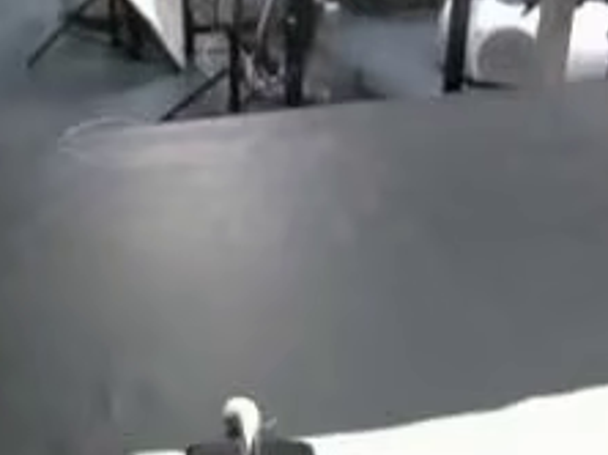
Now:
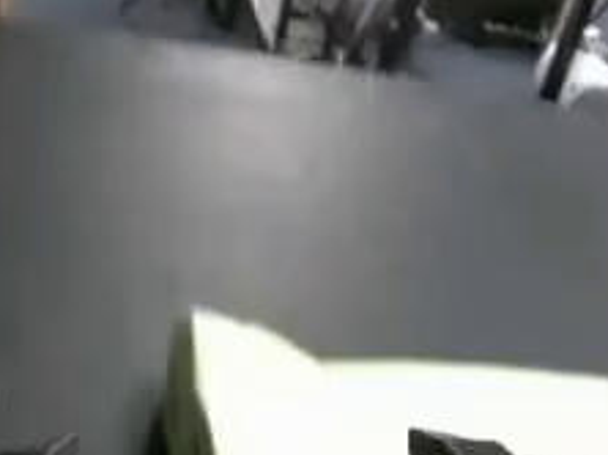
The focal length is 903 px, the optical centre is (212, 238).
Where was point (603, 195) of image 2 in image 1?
[498, 180]
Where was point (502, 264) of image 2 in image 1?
[413, 280]
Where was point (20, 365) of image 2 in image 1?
out of view
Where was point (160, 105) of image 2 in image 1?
[67, 204]
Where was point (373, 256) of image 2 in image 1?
[292, 306]
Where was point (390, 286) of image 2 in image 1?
[312, 333]
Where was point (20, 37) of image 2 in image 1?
out of view
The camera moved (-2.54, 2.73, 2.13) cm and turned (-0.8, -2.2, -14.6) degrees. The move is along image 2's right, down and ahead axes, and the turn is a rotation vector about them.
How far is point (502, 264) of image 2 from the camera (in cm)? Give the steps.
Same point in image 1: (413, 280)
Lens distortion: small
With the camera's turn undone = (413, 280) rotated by (0.8, 2.2, 14.6) degrees = (433, 322)
Parallax in x = 433 − 502 = -69 px
Pixels from centre = 433 − 212 = 221 px
Depth = (focal length × move right − pixels from centre × move ahead) ÷ parallax = (903 × (-2.54) − 221 × 2.13) ÷ (-69) = (-2293.62 − 470.73) ÷ (-69) = -2764.35 ÷ (-69) = 40.1 cm
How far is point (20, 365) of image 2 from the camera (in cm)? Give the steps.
Same point in image 1: out of view, so can't triangulate
Depth by eye ≈ 28.3 cm
